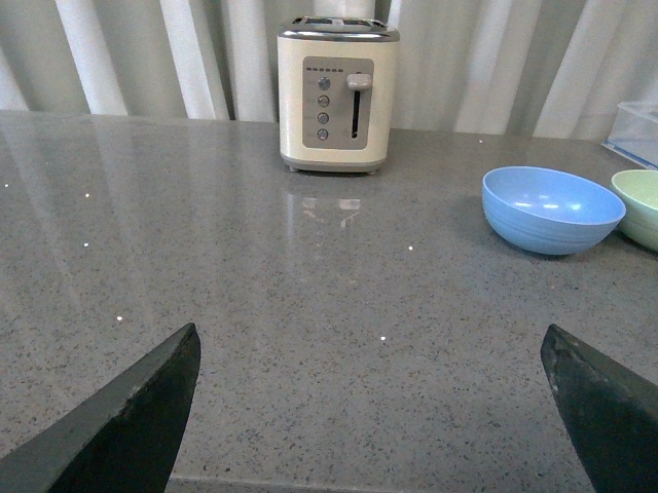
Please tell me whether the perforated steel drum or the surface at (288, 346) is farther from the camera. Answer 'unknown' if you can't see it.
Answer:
unknown
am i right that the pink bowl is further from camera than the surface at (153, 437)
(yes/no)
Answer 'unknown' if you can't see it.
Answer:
unknown
